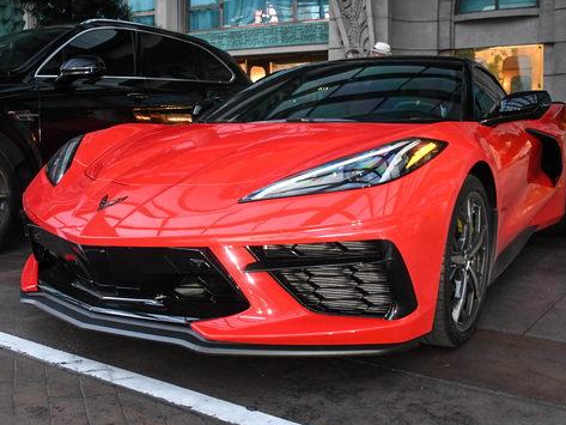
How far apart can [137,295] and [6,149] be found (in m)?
2.73

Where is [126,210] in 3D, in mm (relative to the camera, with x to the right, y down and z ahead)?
(-607, -9, 2479)

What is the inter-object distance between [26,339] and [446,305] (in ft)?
6.04

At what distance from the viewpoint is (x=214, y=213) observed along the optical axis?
232cm

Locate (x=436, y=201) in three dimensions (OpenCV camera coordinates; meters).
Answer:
(0.57, -0.04, 2.42)

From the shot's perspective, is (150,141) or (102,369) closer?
(102,369)

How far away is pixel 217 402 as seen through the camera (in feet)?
7.51

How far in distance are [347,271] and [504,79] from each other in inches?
524

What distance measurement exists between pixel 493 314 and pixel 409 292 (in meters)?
1.23

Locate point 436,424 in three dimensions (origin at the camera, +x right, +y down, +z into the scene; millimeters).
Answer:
(501, 693, 2144)

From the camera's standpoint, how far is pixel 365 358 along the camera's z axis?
2.76 m

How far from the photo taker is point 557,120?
14.9ft

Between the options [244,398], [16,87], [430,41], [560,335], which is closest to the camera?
[244,398]

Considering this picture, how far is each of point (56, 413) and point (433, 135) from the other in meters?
1.75

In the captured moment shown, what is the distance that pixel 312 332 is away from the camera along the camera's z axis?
7.41 ft

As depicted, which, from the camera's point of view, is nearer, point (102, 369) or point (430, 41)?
point (102, 369)

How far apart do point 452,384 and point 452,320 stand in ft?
0.92

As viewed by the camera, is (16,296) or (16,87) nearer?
(16,296)

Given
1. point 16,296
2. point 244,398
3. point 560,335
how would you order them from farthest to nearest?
point 16,296 → point 560,335 → point 244,398

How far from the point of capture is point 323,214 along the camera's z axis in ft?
7.34

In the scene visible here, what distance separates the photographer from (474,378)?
2526 mm

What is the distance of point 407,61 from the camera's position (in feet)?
11.7

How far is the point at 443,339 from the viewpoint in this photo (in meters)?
2.63
